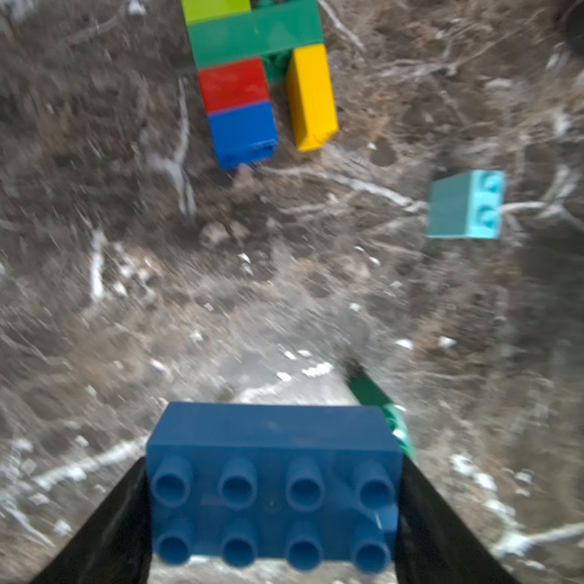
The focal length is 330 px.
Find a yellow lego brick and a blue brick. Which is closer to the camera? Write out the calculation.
Yellow lego brick: at (313, 110), depth ≈ 16.2 cm
Blue brick: at (274, 481), depth ≈ 7.9 cm
Compare the depths: 7.9 < 16.2
Closer to the camera: blue brick
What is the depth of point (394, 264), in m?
0.207
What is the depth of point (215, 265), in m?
0.199
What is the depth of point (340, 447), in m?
0.080
